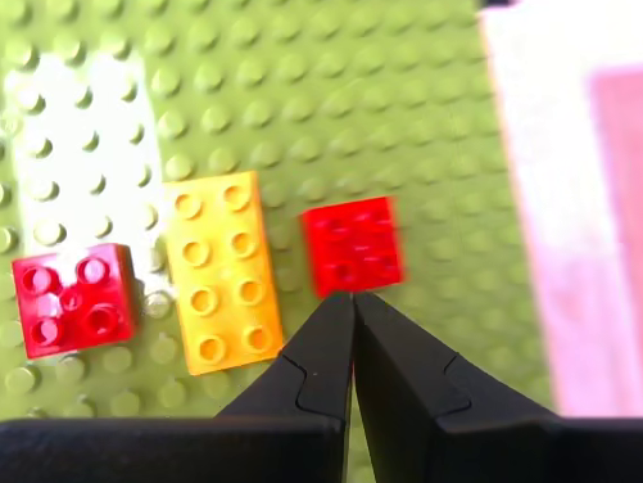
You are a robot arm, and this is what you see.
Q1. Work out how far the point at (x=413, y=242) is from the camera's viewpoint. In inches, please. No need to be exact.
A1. Somewhere near 8 inches.

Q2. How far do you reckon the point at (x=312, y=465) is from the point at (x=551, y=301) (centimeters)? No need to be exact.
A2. Best guess: 21 centimeters.

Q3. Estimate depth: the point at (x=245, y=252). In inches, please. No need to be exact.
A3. I'd estimate 7 inches.

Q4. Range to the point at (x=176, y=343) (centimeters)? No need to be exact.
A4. The camera is 19 centimeters from the point at (x=176, y=343).

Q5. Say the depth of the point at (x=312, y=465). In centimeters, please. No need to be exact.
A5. Depth: 4 centimeters.

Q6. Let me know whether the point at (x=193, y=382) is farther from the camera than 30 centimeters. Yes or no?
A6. no

